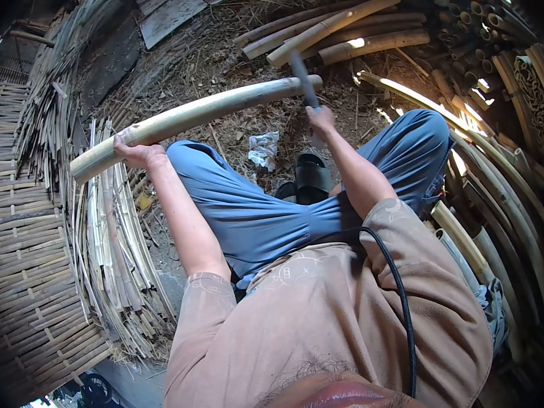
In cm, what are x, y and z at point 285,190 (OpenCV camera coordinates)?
(4.7, -4.8, 74.1)

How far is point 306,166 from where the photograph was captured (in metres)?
0.718

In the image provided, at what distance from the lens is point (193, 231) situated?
40.3 cm

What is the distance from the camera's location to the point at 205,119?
0.473 metres

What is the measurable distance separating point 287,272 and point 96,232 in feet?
3.510

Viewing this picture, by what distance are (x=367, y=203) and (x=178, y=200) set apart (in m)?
0.376

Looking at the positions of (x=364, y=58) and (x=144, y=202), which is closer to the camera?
(x=364, y=58)

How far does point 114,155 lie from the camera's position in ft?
1.149

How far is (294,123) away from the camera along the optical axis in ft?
2.520

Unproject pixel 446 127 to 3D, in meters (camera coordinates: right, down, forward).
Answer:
(0.428, -0.190, 0.353)

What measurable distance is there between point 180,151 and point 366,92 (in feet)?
2.473

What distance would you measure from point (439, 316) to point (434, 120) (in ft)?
1.478

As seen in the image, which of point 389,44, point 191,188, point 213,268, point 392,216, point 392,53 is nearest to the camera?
point 392,216

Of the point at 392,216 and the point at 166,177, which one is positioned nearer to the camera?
the point at 392,216

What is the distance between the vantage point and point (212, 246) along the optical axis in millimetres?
414

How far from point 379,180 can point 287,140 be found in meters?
0.481

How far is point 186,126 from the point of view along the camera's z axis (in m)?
0.451

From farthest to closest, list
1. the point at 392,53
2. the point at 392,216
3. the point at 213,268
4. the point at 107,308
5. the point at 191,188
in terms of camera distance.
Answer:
the point at 107,308 → the point at 392,53 → the point at 191,188 → the point at 213,268 → the point at 392,216

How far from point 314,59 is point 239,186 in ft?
2.335

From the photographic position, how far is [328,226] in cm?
45.8

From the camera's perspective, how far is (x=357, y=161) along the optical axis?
404mm

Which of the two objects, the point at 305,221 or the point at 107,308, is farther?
the point at 107,308

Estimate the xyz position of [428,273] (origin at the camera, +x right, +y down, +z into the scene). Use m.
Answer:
(0.159, 0.069, 0.160)
